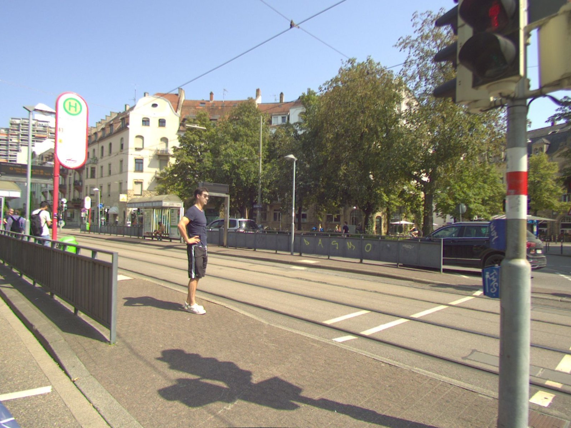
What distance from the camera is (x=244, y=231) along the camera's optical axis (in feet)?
64.0

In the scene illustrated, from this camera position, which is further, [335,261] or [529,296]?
[335,261]

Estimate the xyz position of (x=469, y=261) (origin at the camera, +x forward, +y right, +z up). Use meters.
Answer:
(11.51, 5.68, -1.43)

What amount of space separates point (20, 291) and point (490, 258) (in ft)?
40.3

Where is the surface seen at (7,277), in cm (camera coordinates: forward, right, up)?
(902, -745, -165)

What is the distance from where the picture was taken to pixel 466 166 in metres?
20.3

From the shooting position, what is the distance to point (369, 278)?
34.4 feet

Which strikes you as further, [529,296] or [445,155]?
[445,155]

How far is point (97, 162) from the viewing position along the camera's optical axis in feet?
203

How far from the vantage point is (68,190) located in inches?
2914

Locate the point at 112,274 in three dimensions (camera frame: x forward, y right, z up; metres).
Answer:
(11.08, -5.57, -1.90)

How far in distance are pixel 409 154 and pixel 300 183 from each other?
924 cm

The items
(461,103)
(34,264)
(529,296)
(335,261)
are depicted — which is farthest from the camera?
(335,261)

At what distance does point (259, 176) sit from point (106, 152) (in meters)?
41.8

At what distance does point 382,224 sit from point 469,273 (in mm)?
35890

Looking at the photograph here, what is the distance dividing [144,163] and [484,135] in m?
47.0

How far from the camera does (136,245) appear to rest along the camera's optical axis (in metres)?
25.1

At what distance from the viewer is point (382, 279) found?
1029cm

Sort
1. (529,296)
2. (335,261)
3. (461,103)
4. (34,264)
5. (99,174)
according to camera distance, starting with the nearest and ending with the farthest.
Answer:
1. (461,103)
2. (34,264)
3. (529,296)
4. (335,261)
5. (99,174)

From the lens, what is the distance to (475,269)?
445 inches

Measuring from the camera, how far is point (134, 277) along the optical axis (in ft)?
33.7

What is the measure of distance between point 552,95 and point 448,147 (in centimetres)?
1582
